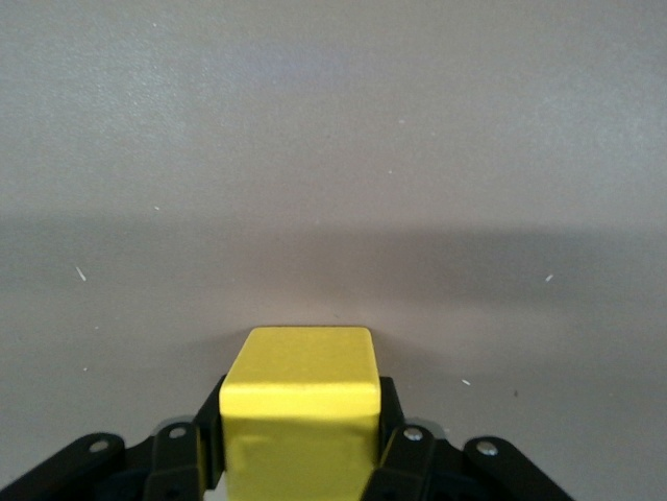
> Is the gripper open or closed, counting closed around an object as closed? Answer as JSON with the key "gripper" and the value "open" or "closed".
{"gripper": "closed"}
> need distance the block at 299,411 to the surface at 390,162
I'd say 9.5 centimeters.
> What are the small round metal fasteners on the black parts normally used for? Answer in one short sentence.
They are used to hold parts together.
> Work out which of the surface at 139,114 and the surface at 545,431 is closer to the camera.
Looks like the surface at 139,114.
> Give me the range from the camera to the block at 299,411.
It's about 12.3 centimeters away.
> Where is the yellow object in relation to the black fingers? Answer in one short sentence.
The yellow object is between the two black fingers.
